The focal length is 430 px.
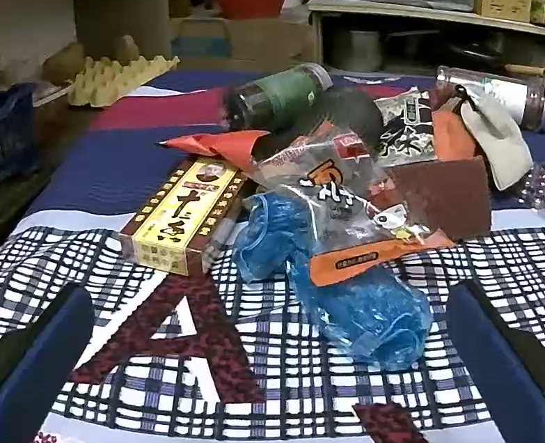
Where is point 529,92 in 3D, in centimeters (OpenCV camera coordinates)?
(30.3, -14.1, 42.5)

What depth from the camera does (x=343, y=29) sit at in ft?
3.632

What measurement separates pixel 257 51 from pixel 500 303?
0.870 metres

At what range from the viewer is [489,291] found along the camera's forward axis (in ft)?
0.807

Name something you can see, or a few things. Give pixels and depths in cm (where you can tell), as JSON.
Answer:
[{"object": "yellow box", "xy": [184, 218], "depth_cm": 28.5}, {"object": "crumpled blue plastic bag", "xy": [372, 317], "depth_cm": 20.8}, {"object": "clear snack wrapper", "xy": [337, 204]}]

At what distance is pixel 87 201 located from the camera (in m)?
0.338

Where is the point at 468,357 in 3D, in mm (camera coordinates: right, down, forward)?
(49, 36, 97)

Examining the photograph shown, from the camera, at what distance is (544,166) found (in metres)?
0.353

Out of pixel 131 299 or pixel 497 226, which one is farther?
pixel 497 226

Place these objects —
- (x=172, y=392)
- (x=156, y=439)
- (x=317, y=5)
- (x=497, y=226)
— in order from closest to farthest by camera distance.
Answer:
(x=156, y=439) → (x=172, y=392) → (x=497, y=226) → (x=317, y=5)

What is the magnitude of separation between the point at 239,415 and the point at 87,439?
0.240 ft

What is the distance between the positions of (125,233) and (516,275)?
261 mm

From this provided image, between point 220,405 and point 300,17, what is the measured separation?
39.83 inches

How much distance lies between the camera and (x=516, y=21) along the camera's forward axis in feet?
3.086

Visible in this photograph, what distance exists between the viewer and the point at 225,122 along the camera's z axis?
435 millimetres

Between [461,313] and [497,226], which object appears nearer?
[461,313]

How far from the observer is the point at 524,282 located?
249 millimetres

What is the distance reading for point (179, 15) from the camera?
102.9 cm
